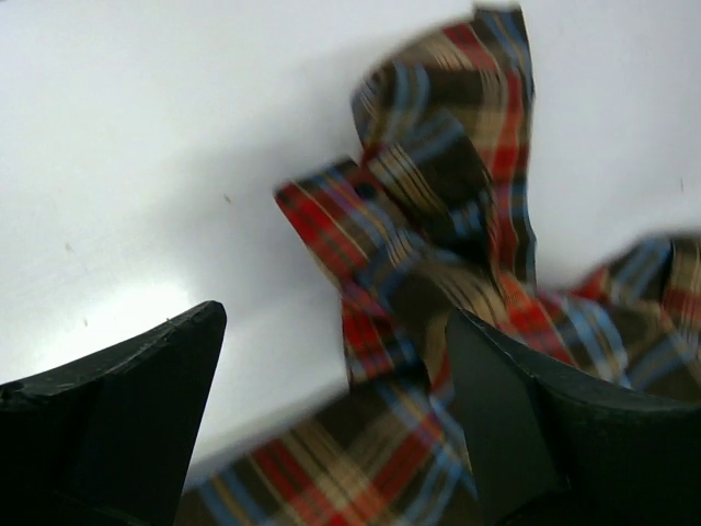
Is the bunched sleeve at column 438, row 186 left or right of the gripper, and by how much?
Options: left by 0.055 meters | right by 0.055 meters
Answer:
right by 0.055 meters
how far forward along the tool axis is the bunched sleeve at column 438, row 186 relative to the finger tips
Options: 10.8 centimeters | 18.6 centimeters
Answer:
10.8 centimeters
